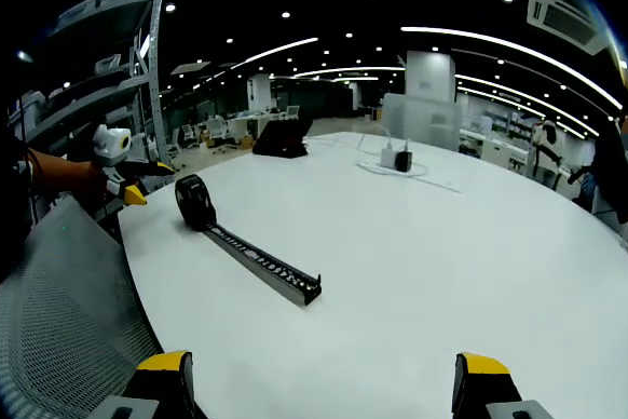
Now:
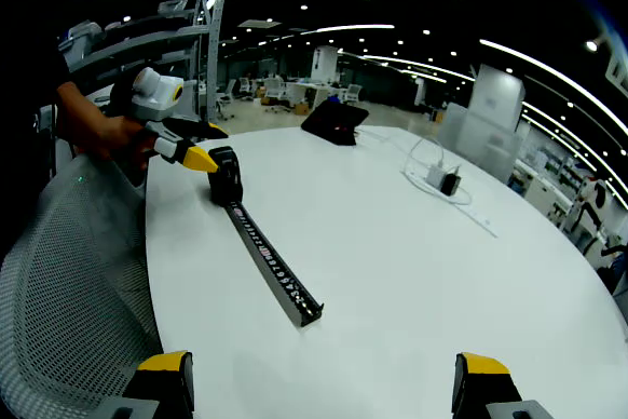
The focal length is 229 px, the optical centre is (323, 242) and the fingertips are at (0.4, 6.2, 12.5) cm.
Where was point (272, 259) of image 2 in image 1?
[260, 257]
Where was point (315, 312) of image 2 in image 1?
[314, 287]
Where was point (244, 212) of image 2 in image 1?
[221, 229]
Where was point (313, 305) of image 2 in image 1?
[310, 281]
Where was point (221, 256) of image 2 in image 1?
[209, 269]
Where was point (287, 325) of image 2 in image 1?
[289, 307]
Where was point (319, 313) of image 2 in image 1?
[319, 287]
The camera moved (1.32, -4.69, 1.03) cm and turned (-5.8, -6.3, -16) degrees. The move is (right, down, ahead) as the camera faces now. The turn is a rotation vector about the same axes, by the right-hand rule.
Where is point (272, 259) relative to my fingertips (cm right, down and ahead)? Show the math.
Match in image 1: (260, 257)
Lens distortion: small
Corrected for the turn = (260, 257) rotated by (5.8, 6.3, 16) degrees = (288, 220)
Disparity in y = 220 - 259 = -39 px
Pixels from centre = 220 - 242 = -22 px
Depth = (focal length · move down - pixels from centre · move ahead) / disparity = (229 · (-4.69) - (-22) · 1.03) / (-39) = (-1074.01 - (-22.66)) / (-39) = -1051.35 / (-39) = 27.0 cm
Right of the camera ≈ -6.1 cm
Down from the camera ≈ 2.1 cm
From the fingertips = (right, down, depth) - fingertips = (-6.1, 2.1, 27.0) - (0.4, 6.2, 12.5) = (-6.5, -4.1, 14.5) cm
Between the fingers? no
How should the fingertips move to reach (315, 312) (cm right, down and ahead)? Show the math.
Match in image 1: (314, 287)
Lens distortion: small
Corrected for the turn = (314, 287) rotated by (5.8, 6.3, 16) degrees = (330, 263)
Disparity in y = 263 - 312 = -49 px
Pixels from centre = 263 - 242 = 21 px
Depth = (focal length · move down - pixels from centre · move ahead) / disparity = (229 · (-4.69) - 21 · 1.03) / (-49) = (-1074.01 - 21.63) / (-49) = -1095.64 / (-49) = 22.4 cm
Right of the camera ≈ -0.8 cm
Down from the camera ≈ 7.2 cm
From the fingertips = (right, down, depth) - fingertips = (-0.8, 7.2, 22.4) - (0.4, 6.2, 12.5) = (-1.2, 1.0, 9.9) cm
Between the fingers? no
